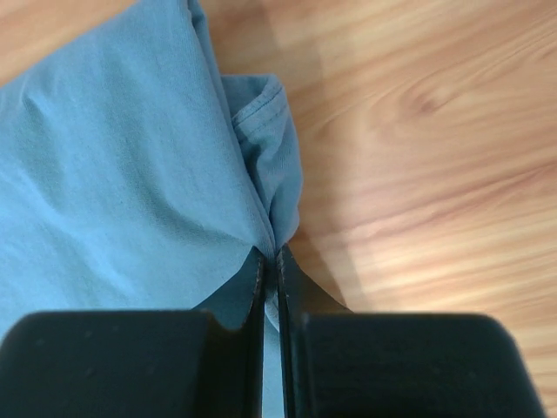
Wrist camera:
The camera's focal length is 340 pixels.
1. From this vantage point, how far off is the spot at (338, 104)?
0.155 meters
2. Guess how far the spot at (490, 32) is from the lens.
0.138 meters
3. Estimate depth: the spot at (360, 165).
0.163 meters
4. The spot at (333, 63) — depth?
0.149 meters
